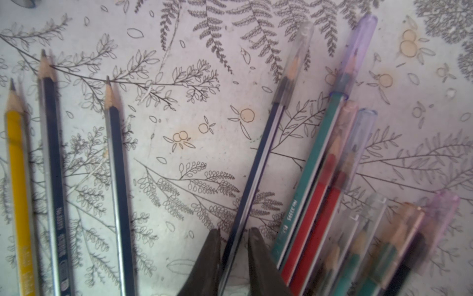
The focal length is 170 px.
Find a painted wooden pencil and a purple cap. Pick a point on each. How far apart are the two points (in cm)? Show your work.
Painted wooden pencil: at (112, 114), depth ≈ 9.6 cm
Purple cap: at (360, 39), depth ≈ 10.4 cm
Offset across the image ≈ 15.7 cm
Depth offset = 10.4 − 9.6 = 0.8 cm
Total distance = √(offset across the image² + depth offset²) = √(15.7² + 0.8²) = 15.7 cm
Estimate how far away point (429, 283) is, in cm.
10.1
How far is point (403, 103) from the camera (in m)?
0.10
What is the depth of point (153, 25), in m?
0.10
